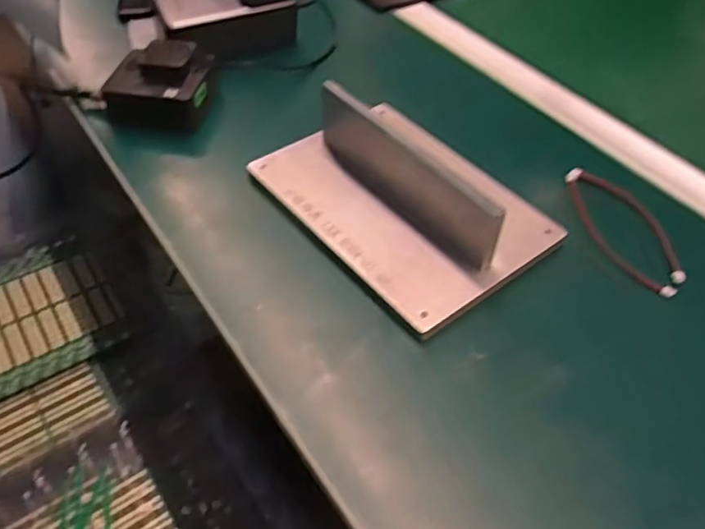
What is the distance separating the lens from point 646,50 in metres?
0.911

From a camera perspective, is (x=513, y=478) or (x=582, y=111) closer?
(x=513, y=478)

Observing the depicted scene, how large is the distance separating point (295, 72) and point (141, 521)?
1.385 ft

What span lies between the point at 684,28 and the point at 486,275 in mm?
650

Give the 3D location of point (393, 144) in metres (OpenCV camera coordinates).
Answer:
(0.029, -0.084, 0.433)

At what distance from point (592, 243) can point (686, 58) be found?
567mm

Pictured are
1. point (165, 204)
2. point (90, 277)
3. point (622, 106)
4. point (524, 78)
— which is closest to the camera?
point (165, 204)

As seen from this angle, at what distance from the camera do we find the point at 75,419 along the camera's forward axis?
0.578 meters

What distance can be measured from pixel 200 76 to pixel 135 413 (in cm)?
31.3

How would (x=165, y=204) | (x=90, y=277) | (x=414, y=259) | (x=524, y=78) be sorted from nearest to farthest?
(x=414, y=259), (x=165, y=204), (x=524, y=78), (x=90, y=277)

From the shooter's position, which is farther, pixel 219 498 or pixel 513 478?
pixel 219 498

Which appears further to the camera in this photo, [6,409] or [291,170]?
[6,409]

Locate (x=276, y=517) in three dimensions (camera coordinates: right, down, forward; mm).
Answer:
(-66, 217, 530)

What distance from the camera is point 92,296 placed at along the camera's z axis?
66.5 centimetres

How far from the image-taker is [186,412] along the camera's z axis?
0.586 meters

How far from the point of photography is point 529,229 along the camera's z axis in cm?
43.3

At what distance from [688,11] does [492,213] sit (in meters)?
0.650

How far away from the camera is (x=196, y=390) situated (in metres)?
0.607

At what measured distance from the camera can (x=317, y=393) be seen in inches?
19.55

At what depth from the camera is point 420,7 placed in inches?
26.44

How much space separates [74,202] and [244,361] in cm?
54.7

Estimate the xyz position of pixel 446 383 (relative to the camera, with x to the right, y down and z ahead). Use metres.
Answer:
(0.066, 0.083, 0.434)

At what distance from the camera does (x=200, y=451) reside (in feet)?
1.841
